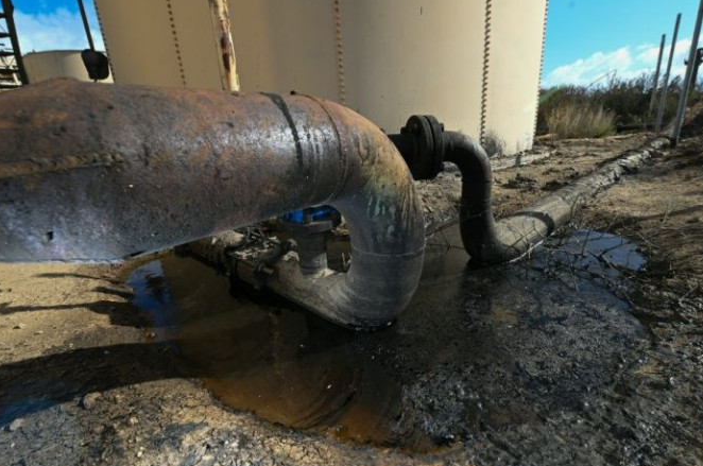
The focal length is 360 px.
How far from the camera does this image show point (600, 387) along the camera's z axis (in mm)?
1798

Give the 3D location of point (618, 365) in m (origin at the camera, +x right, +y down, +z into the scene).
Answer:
(1.43, 0.71, 1.95)

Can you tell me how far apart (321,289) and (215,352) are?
80 centimetres

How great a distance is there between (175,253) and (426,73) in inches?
161

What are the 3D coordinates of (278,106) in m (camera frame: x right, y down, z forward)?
(-0.27, -0.47, 1.36)

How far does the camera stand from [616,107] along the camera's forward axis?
1505 centimetres

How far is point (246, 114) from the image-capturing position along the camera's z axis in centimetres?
124

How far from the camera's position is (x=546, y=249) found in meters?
3.44

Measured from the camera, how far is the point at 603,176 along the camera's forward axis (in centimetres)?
526

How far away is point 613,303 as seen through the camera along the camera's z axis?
259 cm

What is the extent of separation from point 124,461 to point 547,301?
8.69 feet

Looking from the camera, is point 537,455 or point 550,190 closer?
point 537,455

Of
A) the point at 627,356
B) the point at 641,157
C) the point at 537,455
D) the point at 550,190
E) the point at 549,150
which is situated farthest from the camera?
the point at 549,150

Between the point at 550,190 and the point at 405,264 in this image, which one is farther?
the point at 550,190

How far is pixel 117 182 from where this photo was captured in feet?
3.28

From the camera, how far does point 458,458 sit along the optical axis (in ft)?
4.86

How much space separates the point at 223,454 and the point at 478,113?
19.5 feet

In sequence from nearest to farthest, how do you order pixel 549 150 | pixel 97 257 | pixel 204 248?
1. pixel 97 257
2. pixel 204 248
3. pixel 549 150

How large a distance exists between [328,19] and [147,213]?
4497 mm

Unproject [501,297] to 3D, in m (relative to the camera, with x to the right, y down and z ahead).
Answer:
(1.15, 0.50, 2.80)

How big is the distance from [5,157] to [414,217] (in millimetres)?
1615

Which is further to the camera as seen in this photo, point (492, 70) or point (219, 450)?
point (492, 70)

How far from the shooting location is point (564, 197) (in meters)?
4.25
